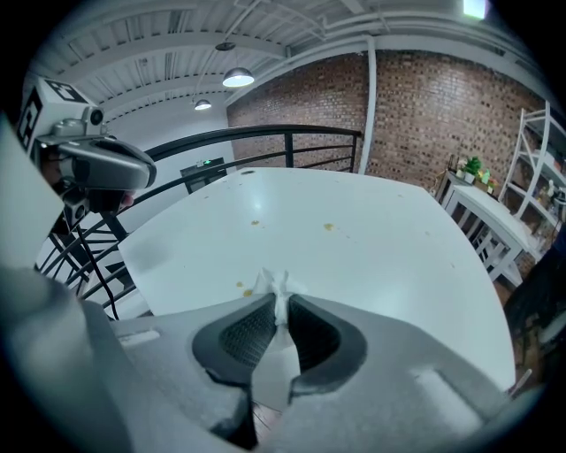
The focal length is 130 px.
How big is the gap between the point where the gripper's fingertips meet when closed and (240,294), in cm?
5.2

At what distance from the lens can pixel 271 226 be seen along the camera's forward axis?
22.8 cm

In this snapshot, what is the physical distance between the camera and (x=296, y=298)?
9.4 cm

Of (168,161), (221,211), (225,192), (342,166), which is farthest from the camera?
(168,161)

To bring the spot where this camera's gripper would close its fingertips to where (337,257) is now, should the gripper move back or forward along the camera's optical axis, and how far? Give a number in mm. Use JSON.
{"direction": "forward", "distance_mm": 59}

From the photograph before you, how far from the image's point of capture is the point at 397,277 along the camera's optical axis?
12.9cm

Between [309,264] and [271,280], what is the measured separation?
66 mm

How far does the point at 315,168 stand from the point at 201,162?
481.6 centimetres

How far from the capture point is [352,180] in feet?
1.28

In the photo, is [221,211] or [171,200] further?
[171,200]

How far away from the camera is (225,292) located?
0.14 meters

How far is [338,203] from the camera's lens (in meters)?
0.28

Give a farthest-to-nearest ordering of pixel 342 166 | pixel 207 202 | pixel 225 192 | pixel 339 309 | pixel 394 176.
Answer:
pixel 342 166 → pixel 394 176 → pixel 225 192 → pixel 207 202 → pixel 339 309

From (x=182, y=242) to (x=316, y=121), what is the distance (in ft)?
9.90

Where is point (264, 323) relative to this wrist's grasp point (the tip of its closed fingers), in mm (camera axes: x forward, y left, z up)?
(-25, 6, -14)

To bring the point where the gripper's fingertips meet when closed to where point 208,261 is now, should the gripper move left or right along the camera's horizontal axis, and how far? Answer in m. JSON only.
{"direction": "left", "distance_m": 0.100}

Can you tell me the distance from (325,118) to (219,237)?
288.9 cm

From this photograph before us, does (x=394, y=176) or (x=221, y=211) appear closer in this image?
(x=221, y=211)

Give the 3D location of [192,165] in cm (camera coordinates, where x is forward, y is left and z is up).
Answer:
(455.3, 374.3, 257.7)

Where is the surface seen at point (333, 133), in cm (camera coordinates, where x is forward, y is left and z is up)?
(135.0, -59.8, 113.5)

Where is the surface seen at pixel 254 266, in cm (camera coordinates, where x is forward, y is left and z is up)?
(16.2, 3.7, -4.9)

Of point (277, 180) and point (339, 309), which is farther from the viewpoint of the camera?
point (277, 180)

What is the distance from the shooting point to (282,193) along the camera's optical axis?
0.33 metres

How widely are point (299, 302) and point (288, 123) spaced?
3586mm

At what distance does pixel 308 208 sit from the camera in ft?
0.87

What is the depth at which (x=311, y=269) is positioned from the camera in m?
0.15

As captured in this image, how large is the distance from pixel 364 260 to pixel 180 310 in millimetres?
230
